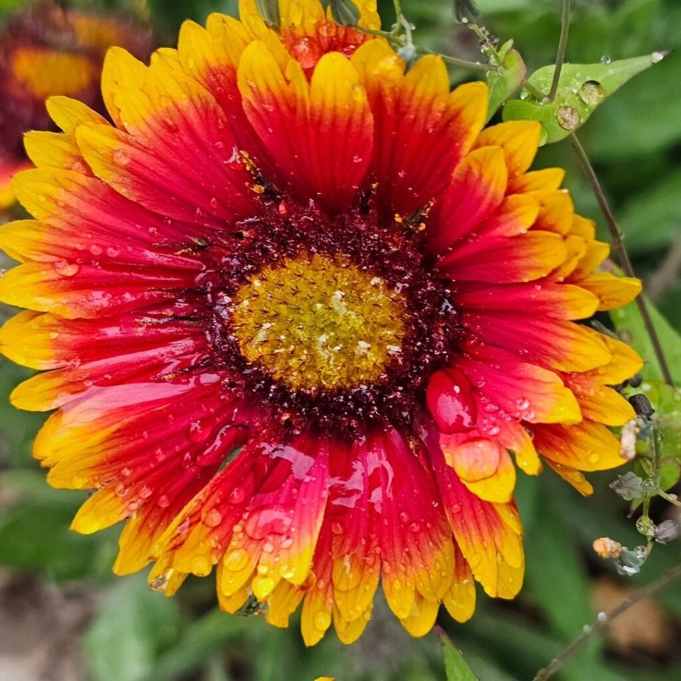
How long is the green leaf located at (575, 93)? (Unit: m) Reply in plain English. around 0.02 m
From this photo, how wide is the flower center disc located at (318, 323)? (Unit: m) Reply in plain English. Just about 0.02 m.
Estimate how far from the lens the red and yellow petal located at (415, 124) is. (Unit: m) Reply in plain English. 0.14 m or so.
